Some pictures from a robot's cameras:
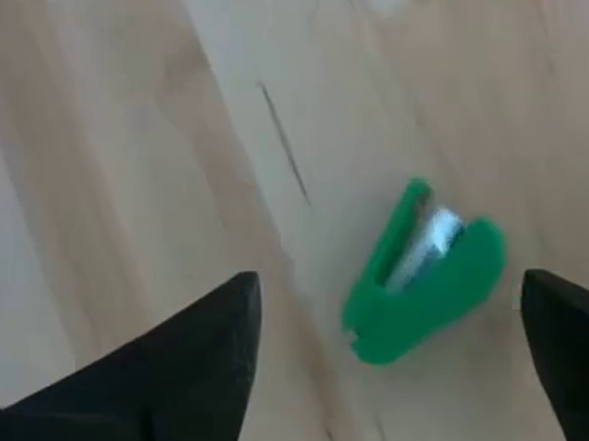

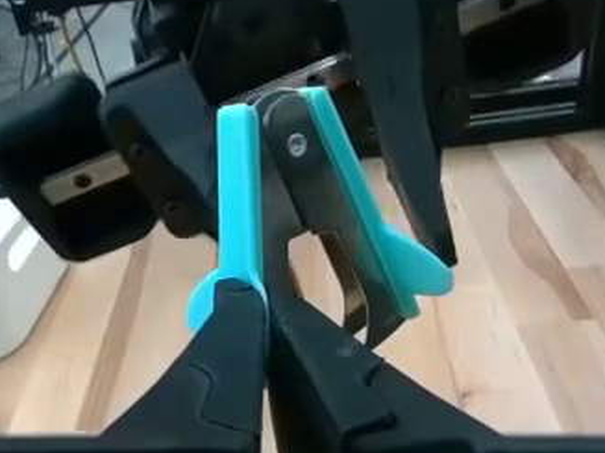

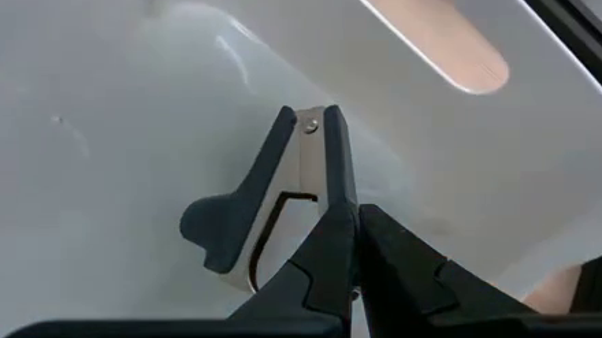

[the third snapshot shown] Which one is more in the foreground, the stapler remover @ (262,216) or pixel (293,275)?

pixel (293,275)

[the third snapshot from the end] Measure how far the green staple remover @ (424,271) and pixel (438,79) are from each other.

4.7 cm

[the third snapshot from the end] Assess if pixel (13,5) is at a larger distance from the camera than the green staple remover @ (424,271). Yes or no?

yes

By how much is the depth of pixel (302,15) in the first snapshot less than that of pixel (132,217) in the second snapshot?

7.1 cm

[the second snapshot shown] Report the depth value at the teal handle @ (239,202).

11.1 cm

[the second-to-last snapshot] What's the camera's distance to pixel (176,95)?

16.3 cm

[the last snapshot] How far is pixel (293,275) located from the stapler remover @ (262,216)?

6.1 cm

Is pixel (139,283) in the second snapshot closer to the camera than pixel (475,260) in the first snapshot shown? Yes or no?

no

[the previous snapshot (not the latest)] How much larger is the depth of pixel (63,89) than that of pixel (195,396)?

10.7 cm

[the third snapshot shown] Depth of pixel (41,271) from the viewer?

13.2 cm

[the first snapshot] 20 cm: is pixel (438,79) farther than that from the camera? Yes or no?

no

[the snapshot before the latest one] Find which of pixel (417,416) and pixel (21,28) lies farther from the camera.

pixel (21,28)

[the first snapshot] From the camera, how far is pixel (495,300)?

11.5 cm

